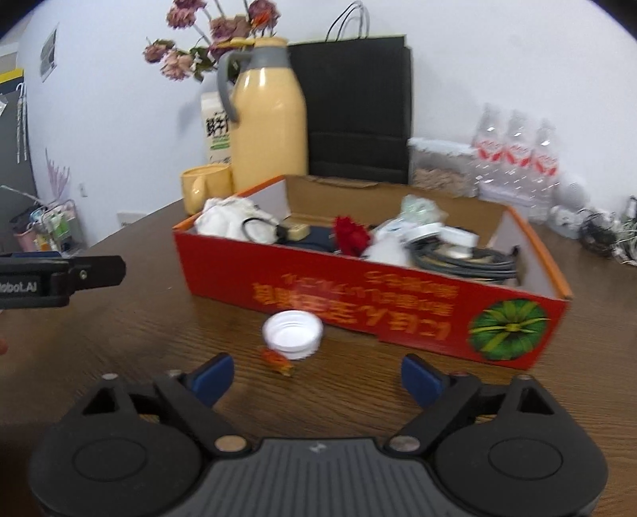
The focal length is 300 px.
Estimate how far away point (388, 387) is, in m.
0.190
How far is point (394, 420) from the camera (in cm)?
16.8
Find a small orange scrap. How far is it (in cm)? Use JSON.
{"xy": [279, 360], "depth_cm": 19.7}
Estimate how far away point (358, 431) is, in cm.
16.3
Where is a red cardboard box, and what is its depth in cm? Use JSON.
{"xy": [378, 306], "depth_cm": 20.6}
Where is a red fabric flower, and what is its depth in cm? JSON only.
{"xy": [350, 235], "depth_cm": 28.5}
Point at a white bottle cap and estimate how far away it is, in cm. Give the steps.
Pixel: (293, 334)
Endpoints: (262, 335), (323, 335)
Apparent size = 323 - 262 = 61 px
True size ≈ 4.4 cm
Distance = focal length * true size / apparent size = 300 * 4.4 / 61 = 21.6 cm
